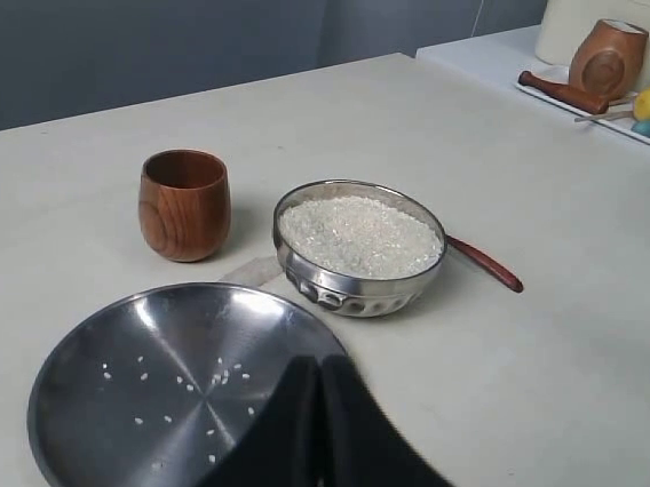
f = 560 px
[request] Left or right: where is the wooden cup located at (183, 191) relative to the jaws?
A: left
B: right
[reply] A
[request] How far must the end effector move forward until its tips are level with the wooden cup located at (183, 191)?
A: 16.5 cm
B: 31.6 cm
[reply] B
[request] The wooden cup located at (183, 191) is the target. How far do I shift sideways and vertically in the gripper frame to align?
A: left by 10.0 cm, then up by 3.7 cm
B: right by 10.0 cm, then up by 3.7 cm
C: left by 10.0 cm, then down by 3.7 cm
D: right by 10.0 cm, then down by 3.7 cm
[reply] C
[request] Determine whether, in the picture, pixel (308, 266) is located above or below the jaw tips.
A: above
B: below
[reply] A
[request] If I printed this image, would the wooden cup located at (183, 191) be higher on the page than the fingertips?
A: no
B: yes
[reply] B
